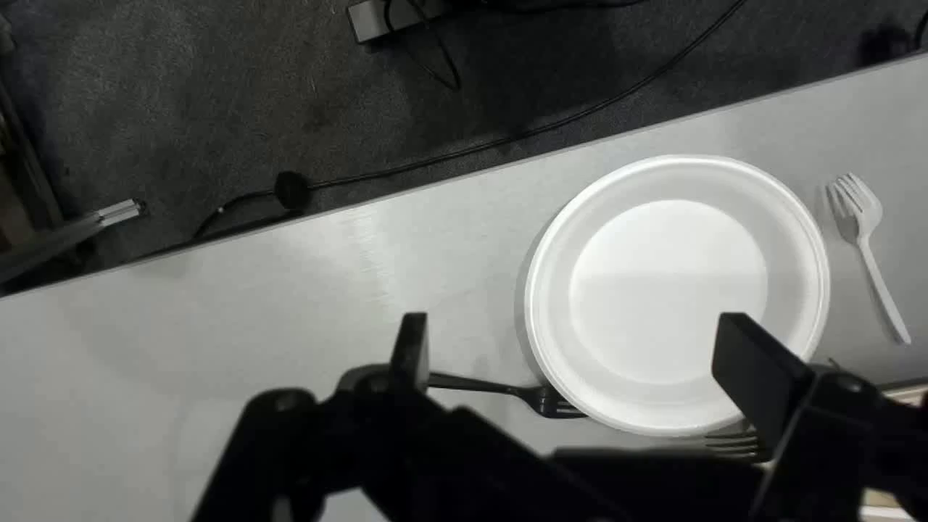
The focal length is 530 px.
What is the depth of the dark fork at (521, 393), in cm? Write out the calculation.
Physical size ≈ 12.2 cm
Edge pixels: (438, 372), (576, 408)
Size in pixels = √((576 − 438)² + (408 − 372)²) = 143 px
Depth = focal length × physical size ÷ size in pixels = 530 × 12.2 ÷ 143 = 45.2 cm
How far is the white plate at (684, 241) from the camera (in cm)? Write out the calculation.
Physical size ≈ 22.6 cm
Edge pixels: (559, 390), (791, 193)
Size in pixels = √((791 − 559)² + (390 − 193)²) = 304 px
Depth = focal length × physical size ÷ size in pixels = 530 × 22.6 ÷ 304 = 39.4 cm
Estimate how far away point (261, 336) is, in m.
0.461
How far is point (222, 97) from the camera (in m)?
1.185
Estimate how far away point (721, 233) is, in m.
0.413
